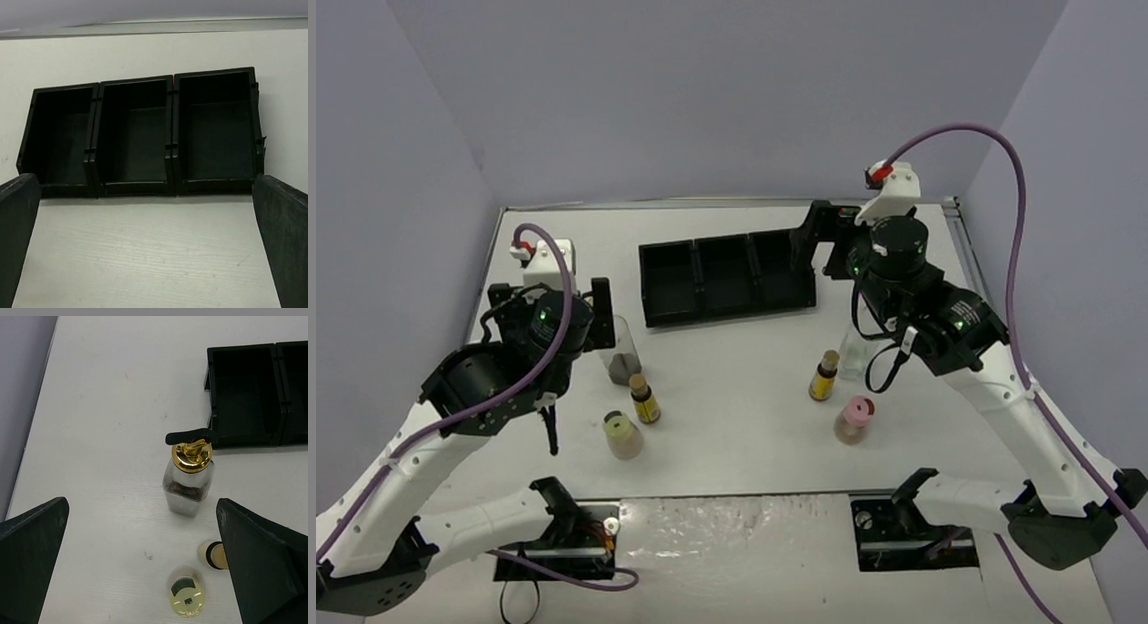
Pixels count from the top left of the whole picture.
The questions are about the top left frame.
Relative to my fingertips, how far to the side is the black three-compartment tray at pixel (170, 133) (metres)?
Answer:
0.035 m to the right
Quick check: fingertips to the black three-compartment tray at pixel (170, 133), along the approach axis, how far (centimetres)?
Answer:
25.0 cm
